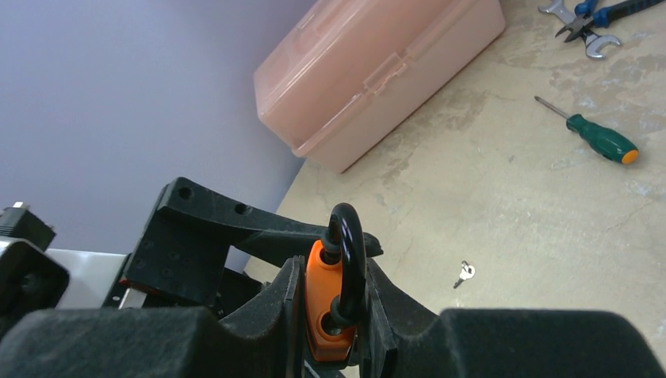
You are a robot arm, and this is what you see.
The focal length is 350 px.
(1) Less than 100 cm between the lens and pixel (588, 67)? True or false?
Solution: True
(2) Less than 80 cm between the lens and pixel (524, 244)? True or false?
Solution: True
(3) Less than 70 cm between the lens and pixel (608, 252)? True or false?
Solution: True
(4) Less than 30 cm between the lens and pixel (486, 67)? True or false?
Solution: False
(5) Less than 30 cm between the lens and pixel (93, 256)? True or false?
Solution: True
